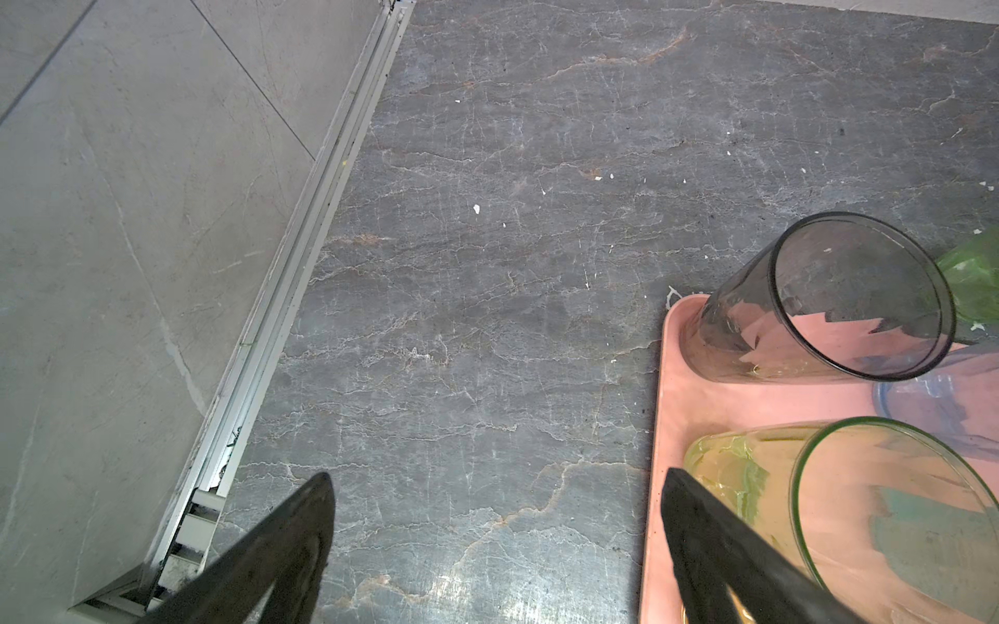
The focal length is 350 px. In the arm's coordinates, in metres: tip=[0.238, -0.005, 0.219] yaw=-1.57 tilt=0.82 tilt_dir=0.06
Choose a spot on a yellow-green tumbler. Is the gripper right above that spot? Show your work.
Yellow-green tumbler: at (891, 514)
Going straight down, the gripper lands at: (512, 456)
Gap right in the image: about 0.192 m
Gap up in the image: about -0.021 m
Image right, in the arm's axes = (cos(yaw), sin(yaw)) = (cos(-1.57), sin(-1.57)) = (0.001, -1.000)
Image up, in the arm's axes = (-sin(yaw), cos(yaw)) = (1.000, 0.001)
Move = gap right * image right + gap up * image up = 0.192 * (0.001, -1.000) + (-0.021) * (1.000, 0.001) = (-0.021, -0.192) m
Goal = tip + move = (0.238, -0.005) + (-0.021, -0.192) = (0.217, -0.197) m
Distance to move = sqrt((-0.021)^2 + (-0.192)^2) = 0.193 m
Lined up (within 0.02 m)? 0.193 >= 0.02, so no
